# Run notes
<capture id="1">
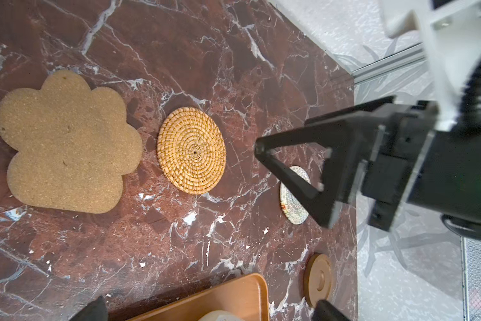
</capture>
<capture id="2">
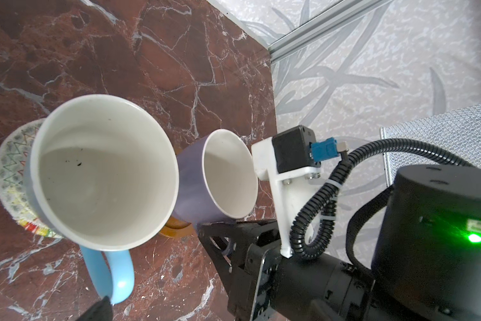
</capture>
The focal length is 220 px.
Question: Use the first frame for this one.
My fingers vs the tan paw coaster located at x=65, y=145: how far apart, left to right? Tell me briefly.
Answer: Something like 0.129 m to the left.

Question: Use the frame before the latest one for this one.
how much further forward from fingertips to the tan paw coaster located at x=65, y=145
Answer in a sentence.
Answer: I'd say 0.134 m.

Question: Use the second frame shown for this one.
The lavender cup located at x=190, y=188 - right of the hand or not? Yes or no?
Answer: no

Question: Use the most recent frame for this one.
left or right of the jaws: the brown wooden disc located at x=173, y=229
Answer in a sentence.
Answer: The answer is left.

